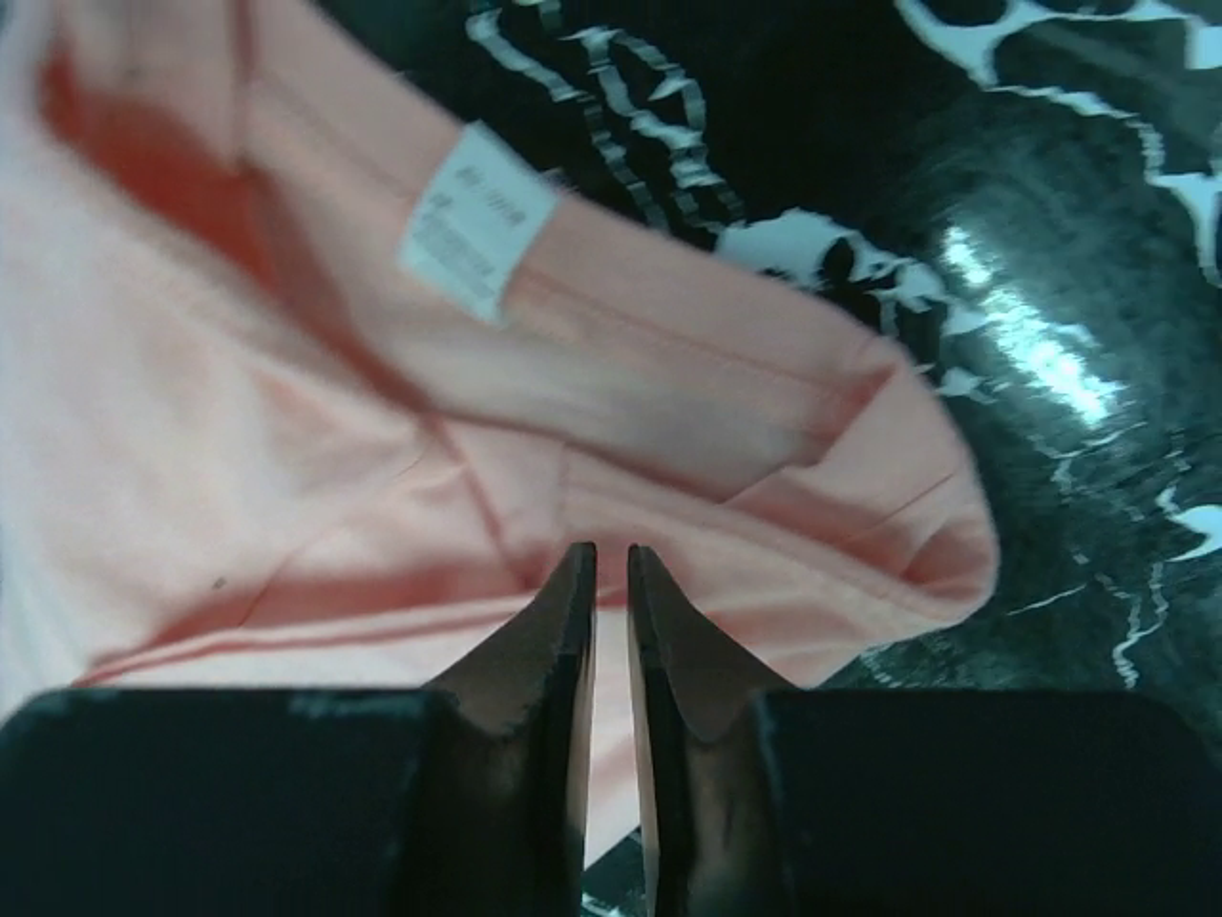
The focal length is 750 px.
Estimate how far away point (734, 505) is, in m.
0.158
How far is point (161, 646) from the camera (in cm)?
20.4
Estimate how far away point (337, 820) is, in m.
0.031
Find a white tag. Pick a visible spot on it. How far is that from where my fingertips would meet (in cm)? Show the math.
Where the fingertips would meet: pixel (609, 564), depth ≈ 14.9 cm
White tag: pixel (478, 222), depth ≈ 14.1 cm
Ahead = object depth - fingertip depth = 14.1 - 14.9 = -0.8 cm
Right of the fingertips ≈ -2.5 cm
Down from the fingertips ≈ -6.5 cm
Total distance = √(ahead² + right² + down²) = √((-0.8)² + (-2.5)² + (-6.5)²) = 7.0 cm
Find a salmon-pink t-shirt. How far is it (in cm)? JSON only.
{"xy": [230, 440], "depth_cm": 16.7}
